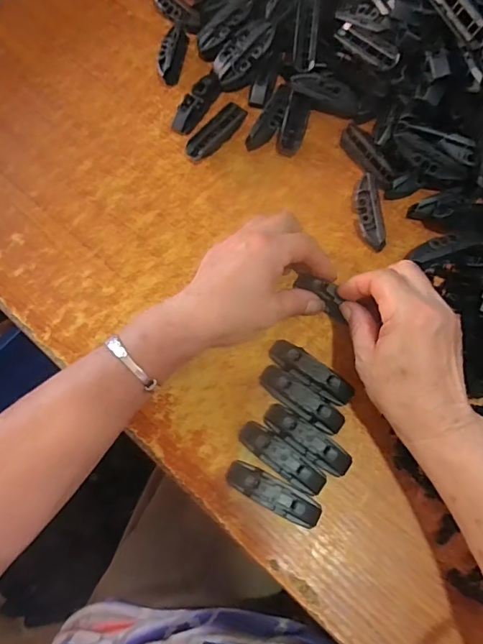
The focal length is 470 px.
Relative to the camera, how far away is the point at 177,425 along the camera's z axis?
38.1cm

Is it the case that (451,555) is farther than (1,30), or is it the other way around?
(1,30)

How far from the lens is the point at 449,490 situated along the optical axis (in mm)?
290

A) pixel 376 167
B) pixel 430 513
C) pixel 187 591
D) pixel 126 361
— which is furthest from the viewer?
pixel 376 167

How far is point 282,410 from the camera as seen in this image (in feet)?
1.246

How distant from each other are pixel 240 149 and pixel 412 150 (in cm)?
15.9

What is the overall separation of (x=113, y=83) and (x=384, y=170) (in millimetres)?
289

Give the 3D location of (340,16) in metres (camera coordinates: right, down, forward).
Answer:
(0.092, -0.285, 0.441)

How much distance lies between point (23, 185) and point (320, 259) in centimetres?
29.0

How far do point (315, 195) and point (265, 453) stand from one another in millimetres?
241

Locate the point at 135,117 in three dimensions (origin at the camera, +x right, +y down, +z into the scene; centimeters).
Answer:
(-10.7, -20.6, 47.6)

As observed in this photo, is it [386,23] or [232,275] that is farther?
[386,23]

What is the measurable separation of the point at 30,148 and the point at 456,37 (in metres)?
0.397

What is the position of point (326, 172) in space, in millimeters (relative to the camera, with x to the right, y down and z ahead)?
(82, -144, 455)

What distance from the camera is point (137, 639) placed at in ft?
1.223

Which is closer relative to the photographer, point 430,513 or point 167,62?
point 430,513

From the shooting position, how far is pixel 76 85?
1.592 ft

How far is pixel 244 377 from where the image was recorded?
39.3 cm

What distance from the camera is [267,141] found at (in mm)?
461

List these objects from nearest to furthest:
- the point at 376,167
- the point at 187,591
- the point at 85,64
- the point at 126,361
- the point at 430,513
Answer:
the point at 126,361, the point at 430,513, the point at 187,591, the point at 376,167, the point at 85,64

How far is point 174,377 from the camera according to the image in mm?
392

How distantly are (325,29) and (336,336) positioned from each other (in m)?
0.318

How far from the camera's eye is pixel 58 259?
427 millimetres
